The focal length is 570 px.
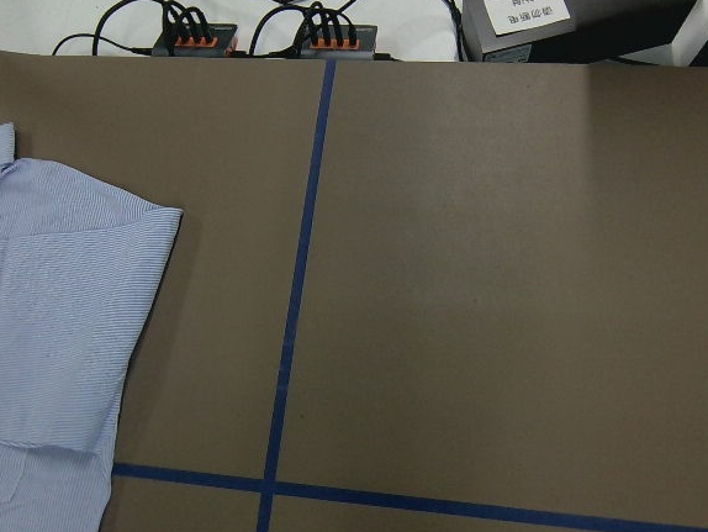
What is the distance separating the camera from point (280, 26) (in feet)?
2.343

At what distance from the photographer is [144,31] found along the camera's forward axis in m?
0.738

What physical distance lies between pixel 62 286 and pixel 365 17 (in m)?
0.463

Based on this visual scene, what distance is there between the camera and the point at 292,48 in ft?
2.156

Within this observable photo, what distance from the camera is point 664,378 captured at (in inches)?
17.56

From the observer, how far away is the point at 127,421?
49.1 centimetres

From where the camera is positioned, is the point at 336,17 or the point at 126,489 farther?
the point at 336,17

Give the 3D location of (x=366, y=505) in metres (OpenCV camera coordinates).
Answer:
(0.010, 0.187, 0.447)

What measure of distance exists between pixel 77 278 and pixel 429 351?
331 mm

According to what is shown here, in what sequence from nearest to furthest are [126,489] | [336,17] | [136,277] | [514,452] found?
[514,452], [126,489], [136,277], [336,17]

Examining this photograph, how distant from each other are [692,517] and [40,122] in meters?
0.684

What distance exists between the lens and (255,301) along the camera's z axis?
0.507 metres

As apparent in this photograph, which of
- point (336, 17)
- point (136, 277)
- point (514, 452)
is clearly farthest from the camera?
point (336, 17)

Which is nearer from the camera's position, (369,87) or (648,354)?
(648,354)

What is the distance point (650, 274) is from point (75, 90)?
0.581m

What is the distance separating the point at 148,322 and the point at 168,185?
133 millimetres

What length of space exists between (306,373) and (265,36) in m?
0.447

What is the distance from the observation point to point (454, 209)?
1.665 ft

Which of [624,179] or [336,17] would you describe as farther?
[336,17]

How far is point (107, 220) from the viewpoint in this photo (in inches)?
21.59

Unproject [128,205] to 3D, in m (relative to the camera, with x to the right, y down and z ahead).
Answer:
(-0.215, -0.058, 0.550)

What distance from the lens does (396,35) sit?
68.7 cm

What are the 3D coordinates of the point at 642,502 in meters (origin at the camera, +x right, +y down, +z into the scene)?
(0.216, 0.178, 0.423)
